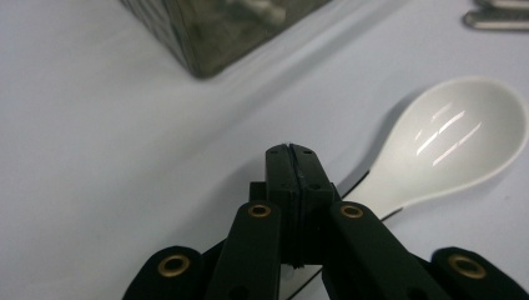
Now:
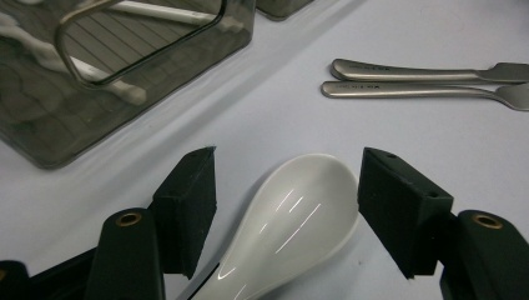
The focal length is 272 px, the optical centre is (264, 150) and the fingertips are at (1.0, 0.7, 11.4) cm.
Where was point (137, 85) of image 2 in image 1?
[279, 4]
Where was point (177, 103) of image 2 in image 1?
[309, 27]
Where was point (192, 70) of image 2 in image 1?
out of view
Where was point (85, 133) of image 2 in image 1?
[236, 45]
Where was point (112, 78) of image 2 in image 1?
out of view
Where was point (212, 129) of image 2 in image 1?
[346, 55]
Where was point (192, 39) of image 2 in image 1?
out of view
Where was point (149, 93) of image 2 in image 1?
[287, 13]
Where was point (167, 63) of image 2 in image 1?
out of view
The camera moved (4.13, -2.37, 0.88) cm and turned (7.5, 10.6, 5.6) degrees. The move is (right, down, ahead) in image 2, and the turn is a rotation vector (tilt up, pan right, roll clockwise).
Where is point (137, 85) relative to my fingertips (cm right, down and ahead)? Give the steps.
Match in image 1: (279, 4)
Lens distortion: small
Without the rotation = (279, 4) rotated by (-7.5, -10.6, -5.6) degrees = (217, 47)
Shift in x = 217 - 137 = 80 px
Pixels from centre = 217 - 264 = -47 px
Depth = (focal length * move right - pixels from centre * move ahead) / shift = (272 * 4.13 - (-47) * 0.88) / 80 = (1123.36 - (-41.36)) / 80 = 1164.72 / 80 = 14.6 cm
Right of the camera = (x - centre x) * depth / focal length = (137 - 264) * 14.6 / 272 = -6.8 cm
Down from the camera = (y - centre y) * depth / focal length = (85 - 150) * 14.6 / 272 = -3.5 cm
From the fingertips = (right, down, depth) - fingertips = (-6.8, -3.5, 14.6) - (1.0, 0.7, 11.4) = (-7.8, -4.2, 3.2) cm
Between the fingers? no
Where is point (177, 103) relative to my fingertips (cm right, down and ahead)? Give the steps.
Match in image 1: (309, 27)
Lens distortion: small
Without the rotation = (309, 27) rotated by (-7.5, -10.6, -5.6) degrees = (248, 67)
Shift in x = 248 - 177 = 71 px
Pixels from centre = 248 - 264 = -16 px
Depth = (focal length * move right - pixels from centre * move ahead) / shift = (272 * 4.13 - (-16) * 0.88) / 71 = (1123.36 - (-14.08)) / 71 = 1137.44 / 71 = 16.0 cm
Right of the camera = (x - centre x) * depth / focal length = (177 - 264) * 16.0 / 272 = -5.1 cm
Down from the camera = (y - centre y) * depth / focal length = (103 - 150) * 16.0 / 272 = -2.8 cm
From the fingertips = (right, down, depth) - fingertips = (-5.1, -2.8, 16.0) - (1.0, 0.7, 11.4) = (-6.1, -3.5, 4.6) cm
Between the fingers? no
